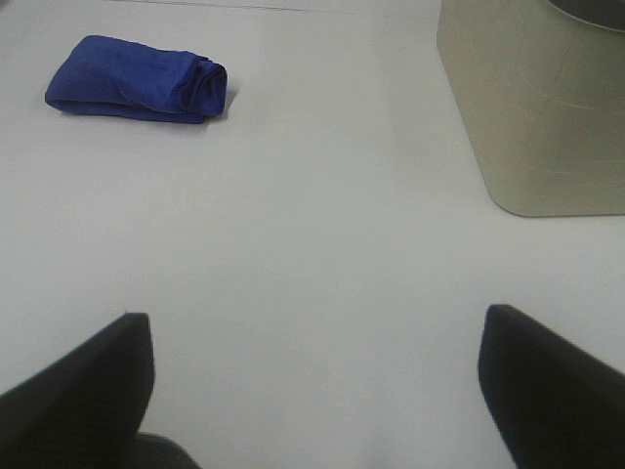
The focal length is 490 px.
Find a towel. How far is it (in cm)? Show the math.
Location: (138, 79)
Opposite edges: (56, 72), (227, 87)
Apparent span = sqrt((227 - 56)^2 + (87 - 72)^2) = 172 px
True span ≈ 18.0 cm
Distance = focal length * true span / apparent span = 490 * 18.0 / 172 = 51.3 cm
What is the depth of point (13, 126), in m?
0.52
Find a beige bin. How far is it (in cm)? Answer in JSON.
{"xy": [532, 108], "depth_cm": 34.8}
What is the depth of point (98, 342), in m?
0.10
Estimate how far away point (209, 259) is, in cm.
41.9
